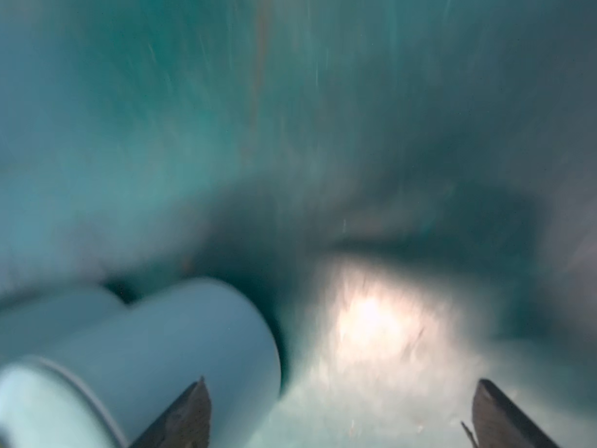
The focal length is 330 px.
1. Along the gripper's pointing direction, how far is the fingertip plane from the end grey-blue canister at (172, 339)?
About 0.031 m
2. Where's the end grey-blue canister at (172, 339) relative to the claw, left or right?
Left
